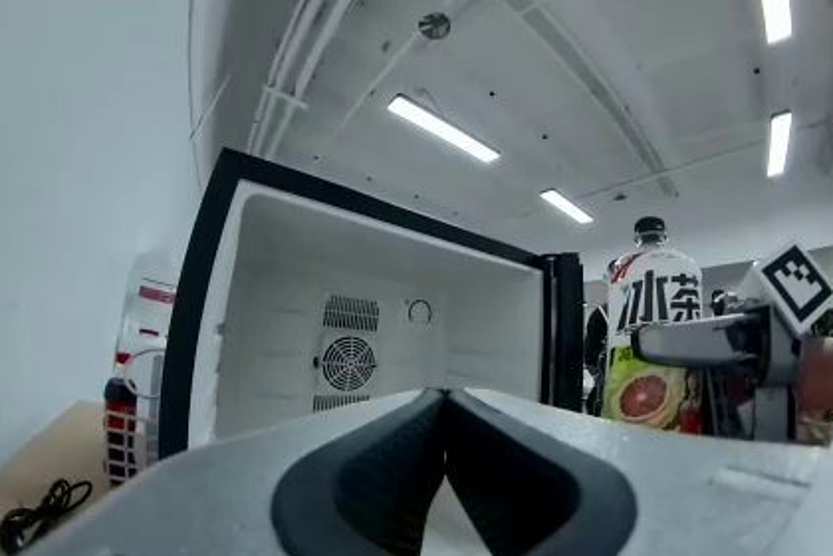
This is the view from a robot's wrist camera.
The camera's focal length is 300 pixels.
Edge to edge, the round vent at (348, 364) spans 8 cm.
